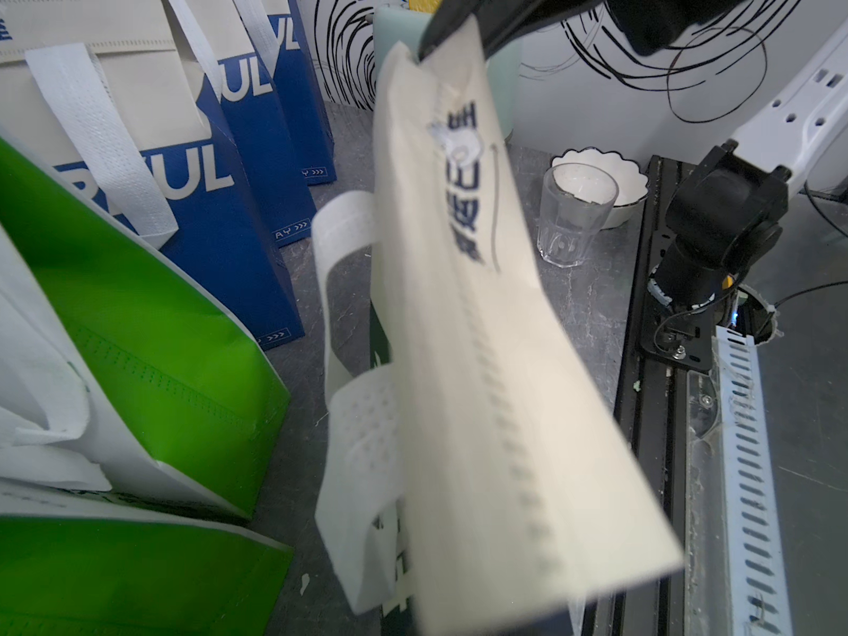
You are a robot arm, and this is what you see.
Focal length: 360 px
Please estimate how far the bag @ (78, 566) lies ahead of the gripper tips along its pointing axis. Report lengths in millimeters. 14
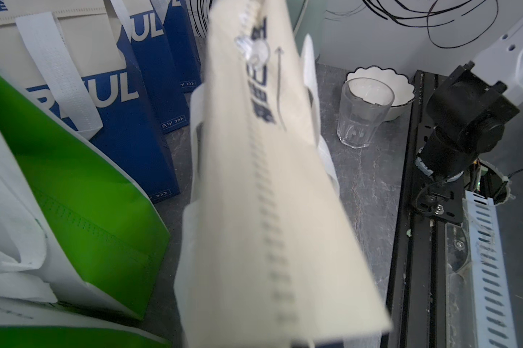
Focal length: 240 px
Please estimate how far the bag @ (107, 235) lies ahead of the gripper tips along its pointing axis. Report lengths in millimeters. 109
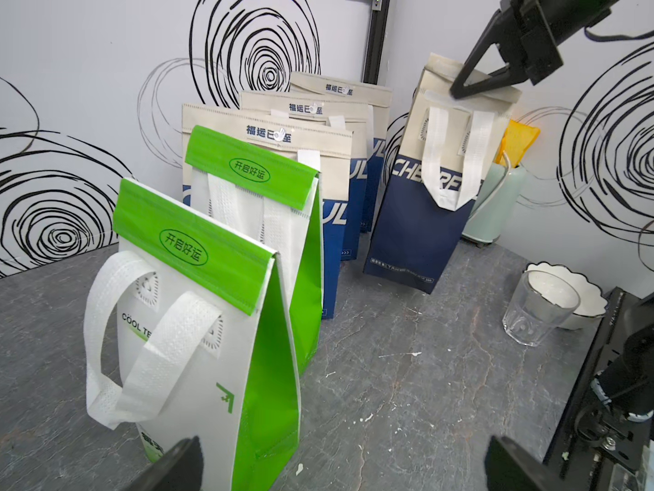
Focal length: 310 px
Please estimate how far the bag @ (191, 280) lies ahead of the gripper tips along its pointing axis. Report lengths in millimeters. 90
